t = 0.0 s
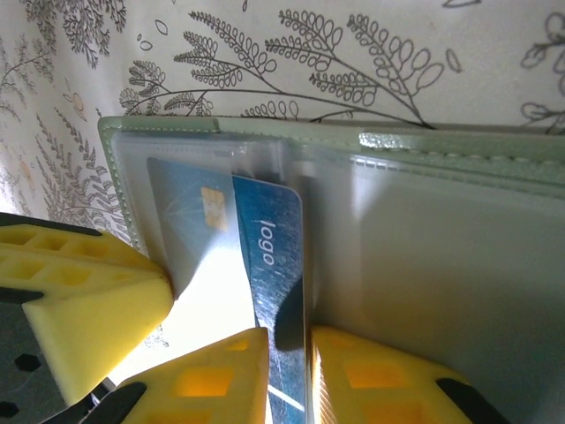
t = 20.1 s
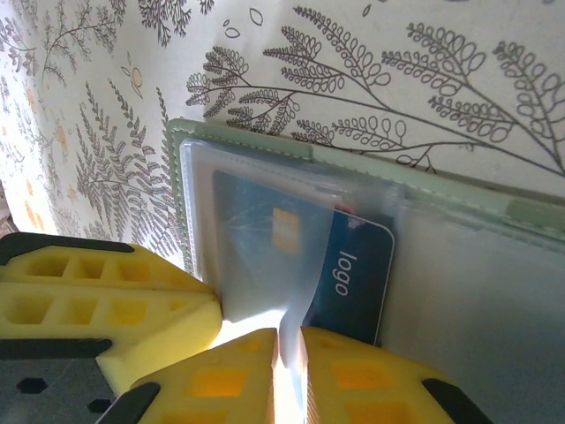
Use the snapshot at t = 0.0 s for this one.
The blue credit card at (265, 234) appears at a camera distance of 3.4 inches.
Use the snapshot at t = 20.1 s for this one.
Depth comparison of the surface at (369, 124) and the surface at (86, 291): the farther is the surface at (86, 291).
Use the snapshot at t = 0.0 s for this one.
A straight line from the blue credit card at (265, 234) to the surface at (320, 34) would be 1.8 inches long.
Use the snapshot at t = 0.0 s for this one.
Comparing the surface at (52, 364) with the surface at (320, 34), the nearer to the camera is the surface at (320, 34).
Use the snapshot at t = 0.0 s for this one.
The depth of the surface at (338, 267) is 3.2 inches.
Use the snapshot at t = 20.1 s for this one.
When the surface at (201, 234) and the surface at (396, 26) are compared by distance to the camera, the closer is the surface at (396, 26).
